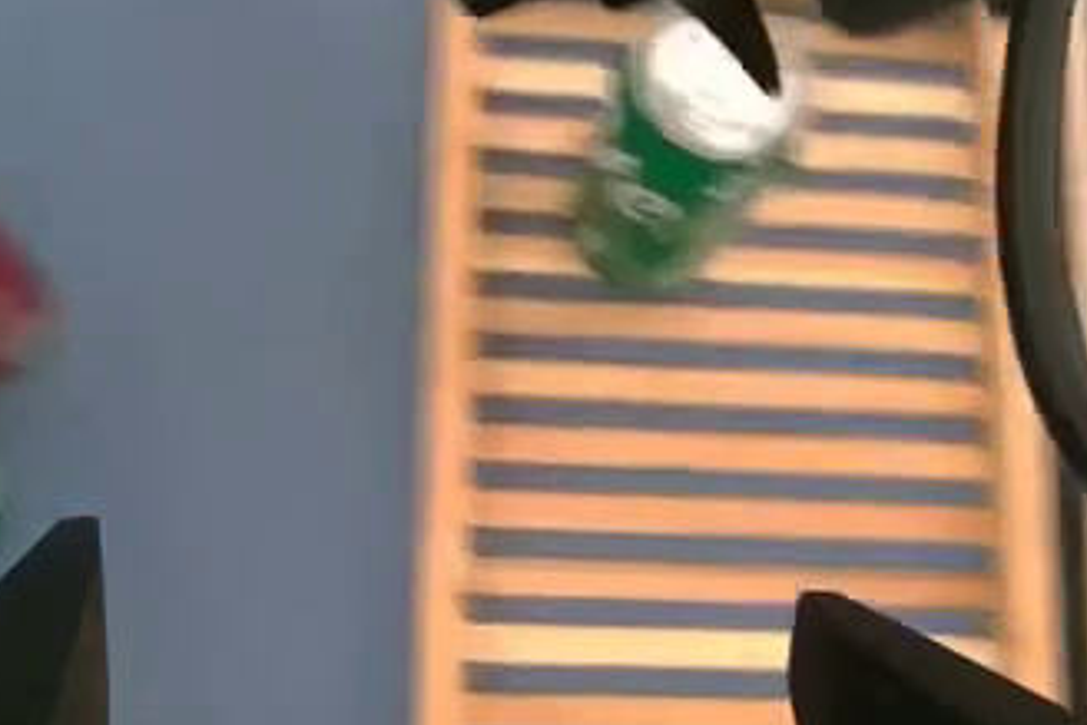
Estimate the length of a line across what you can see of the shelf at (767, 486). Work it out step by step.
Physical size ~ 25.1 cm
Endpoints: (425, 486), (1055, 486)
Apparent size = 1055 - 425 = 630 px
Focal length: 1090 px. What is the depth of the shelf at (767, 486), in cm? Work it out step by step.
Distance from the camera = focal length * physical size / apparent size = 1090 * 25.1 / 630 = 43.4 cm
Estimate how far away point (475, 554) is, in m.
0.43
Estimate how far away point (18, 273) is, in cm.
39.9
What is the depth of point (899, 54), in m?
0.47
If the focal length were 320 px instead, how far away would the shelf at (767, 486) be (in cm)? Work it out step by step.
Distance from the camera = focal length * physical size / apparent size = 320 * 25.1 / 630 = 12.7 cm
